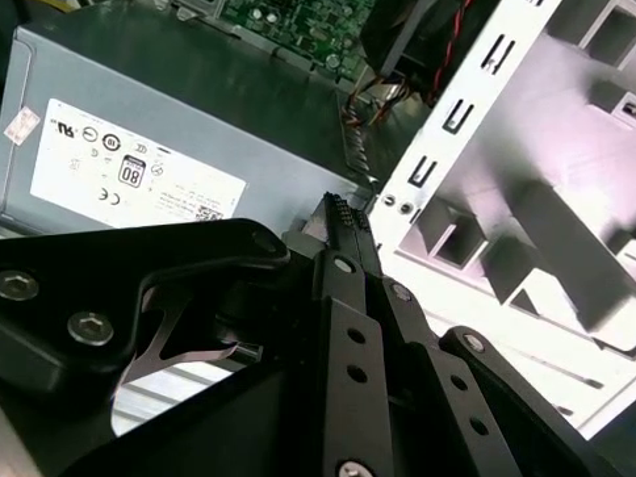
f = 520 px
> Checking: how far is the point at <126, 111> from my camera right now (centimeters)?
19.1 centimeters
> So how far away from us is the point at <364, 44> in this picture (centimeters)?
24.1 centimeters
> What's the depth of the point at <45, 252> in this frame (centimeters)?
8.3 centimeters
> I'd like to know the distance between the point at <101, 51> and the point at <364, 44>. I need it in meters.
0.114 meters
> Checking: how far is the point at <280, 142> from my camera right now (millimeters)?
202 millimeters
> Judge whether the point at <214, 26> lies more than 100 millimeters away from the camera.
yep
